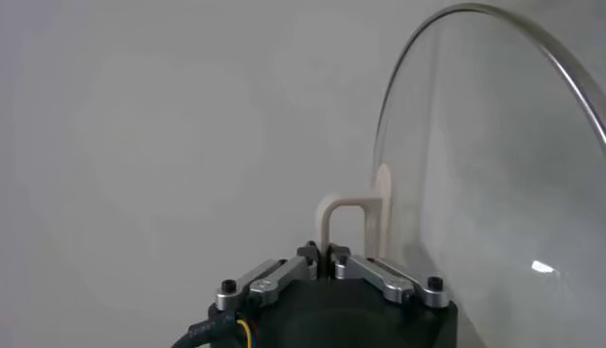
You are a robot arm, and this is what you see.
pixel x=315, y=102 depth: 0.472 m.
depth reading for pixel x=204, y=51: 0.456 m.
depth of pixel x=417, y=218: 0.510 m.
